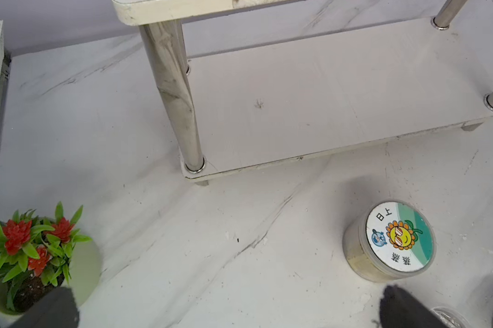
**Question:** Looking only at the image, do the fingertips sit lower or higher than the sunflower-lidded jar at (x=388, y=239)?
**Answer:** lower

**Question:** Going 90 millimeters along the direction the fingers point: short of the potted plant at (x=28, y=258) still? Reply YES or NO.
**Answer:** YES

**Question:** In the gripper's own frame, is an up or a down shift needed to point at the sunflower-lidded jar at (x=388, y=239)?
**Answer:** down

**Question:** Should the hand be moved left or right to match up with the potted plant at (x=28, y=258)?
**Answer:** left

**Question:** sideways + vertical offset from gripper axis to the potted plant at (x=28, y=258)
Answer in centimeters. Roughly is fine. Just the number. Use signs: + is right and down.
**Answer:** (-20, 15)

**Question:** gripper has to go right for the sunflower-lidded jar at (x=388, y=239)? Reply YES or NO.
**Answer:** YES

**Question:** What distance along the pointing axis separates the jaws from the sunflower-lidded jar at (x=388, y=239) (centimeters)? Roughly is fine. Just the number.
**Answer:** 21

